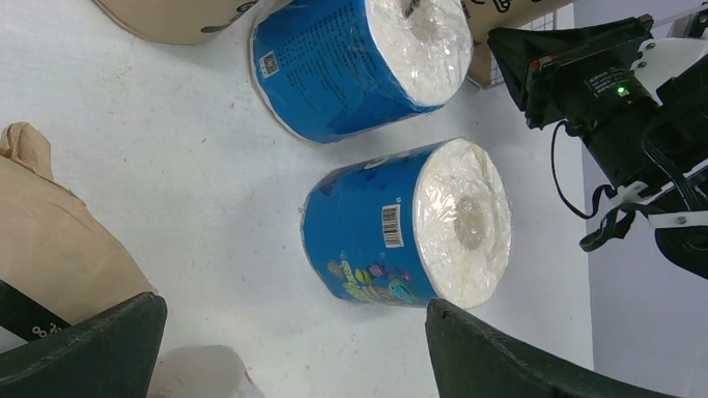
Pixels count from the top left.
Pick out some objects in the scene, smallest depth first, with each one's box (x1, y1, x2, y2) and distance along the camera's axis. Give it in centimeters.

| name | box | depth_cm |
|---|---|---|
| blue toilet paper roll | [251, 0, 443, 143] | 26.7 |
| blue toilet paper roll | [302, 143, 441, 307] | 28.7 |

